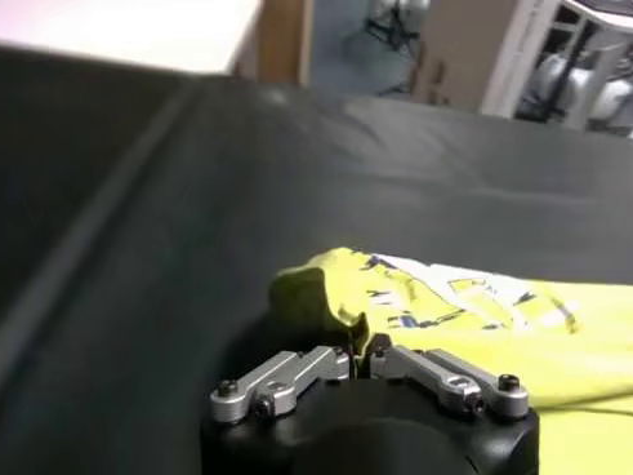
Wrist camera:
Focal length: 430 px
Q1. At what distance from the camera does point (x=477, y=178) appear, in centimeters?
A1. ~53 cm.

Q2. I need the depth offset of point (x=508, y=220) relative to point (x=163, y=356), please. Use centimeters.
A2. ~15 cm.

Q3. Find the depth of point (x=459, y=230). Use centimeters.
A3. ~45 cm.

